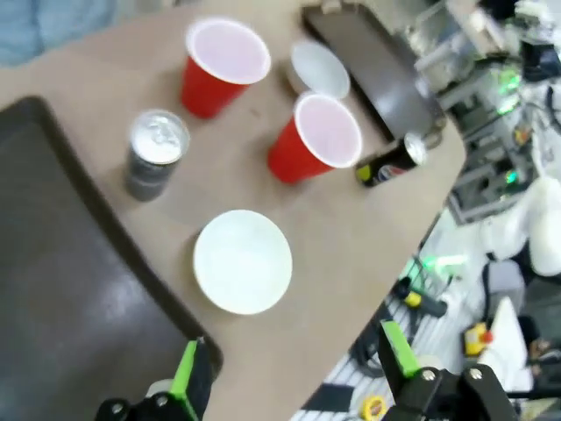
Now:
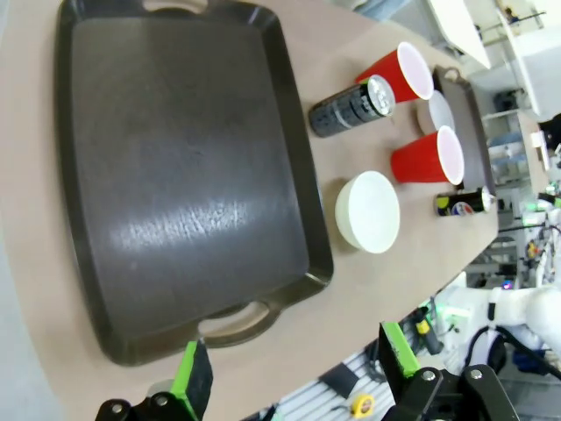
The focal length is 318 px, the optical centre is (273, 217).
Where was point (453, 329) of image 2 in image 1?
[454, 278]
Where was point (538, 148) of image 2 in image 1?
[484, 30]
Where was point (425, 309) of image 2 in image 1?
[407, 280]
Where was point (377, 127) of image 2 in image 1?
[232, 133]
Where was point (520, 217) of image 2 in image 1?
[493, 109]
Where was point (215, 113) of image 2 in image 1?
[16, 247]
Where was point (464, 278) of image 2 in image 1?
[449, 216]
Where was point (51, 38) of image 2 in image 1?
out of view
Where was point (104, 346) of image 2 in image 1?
out of view
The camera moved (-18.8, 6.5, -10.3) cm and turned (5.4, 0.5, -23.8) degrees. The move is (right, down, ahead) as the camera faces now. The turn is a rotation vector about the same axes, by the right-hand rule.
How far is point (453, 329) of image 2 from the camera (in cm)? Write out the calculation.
Same point in image 1: (454, 278)
Lens distortion: too large to triangulate
Depth by eye ≈ 78.9 cm
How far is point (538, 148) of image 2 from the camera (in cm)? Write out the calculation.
Same point in image 1: (484, 30)
Lens distortion: too large to triangulate
Depth by eye ≈ 162.0 cm
